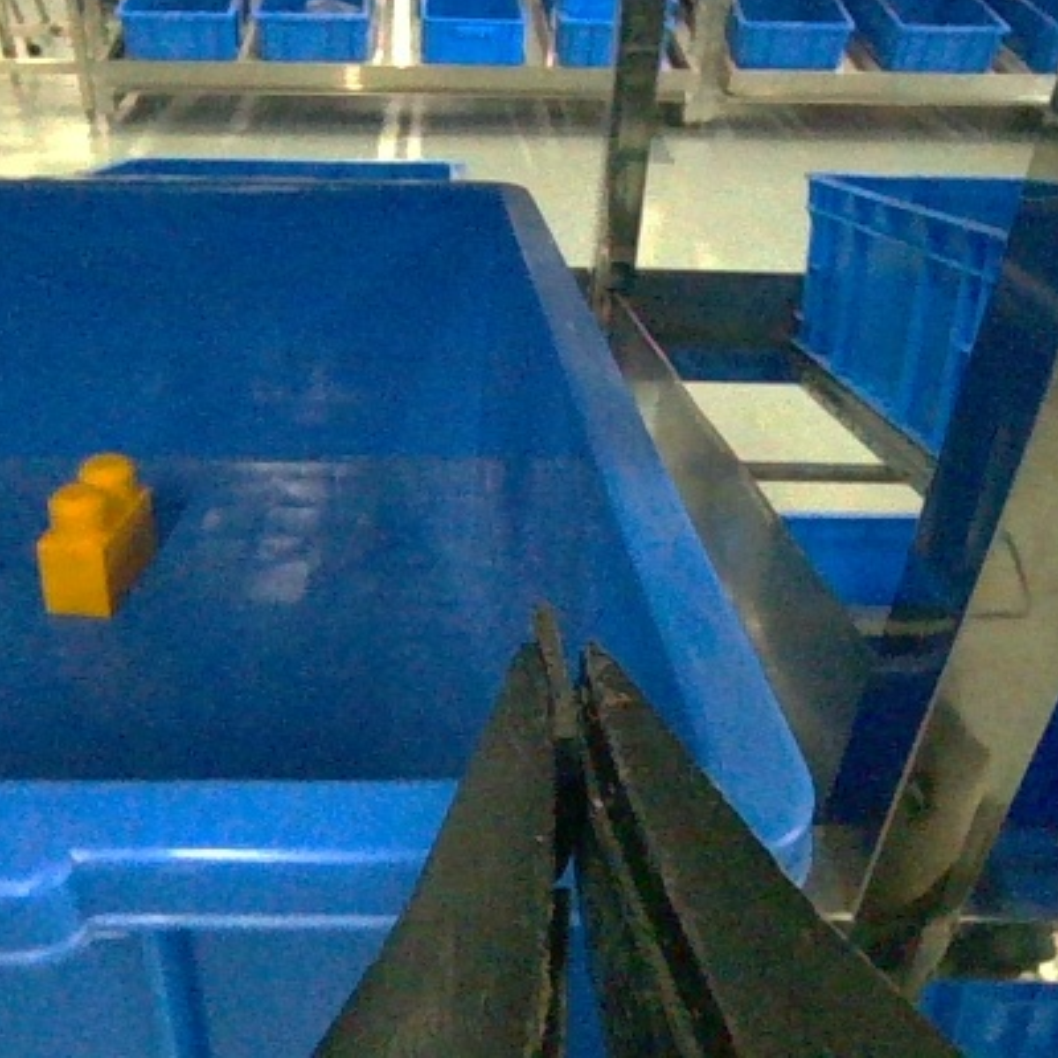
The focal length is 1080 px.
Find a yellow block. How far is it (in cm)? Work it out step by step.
Location: (93, 538)
Edges: (96, 456), (96, 617)
Size in pixels = 617 - 456 = 161 px
Real size ≈ 7.8 cm
Distance = focal length * real size / size in pixels = 1080 * 7.8 / 161 = 52.3 cm
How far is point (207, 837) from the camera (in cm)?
15.9
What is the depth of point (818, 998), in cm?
6.2
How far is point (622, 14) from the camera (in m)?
0.920
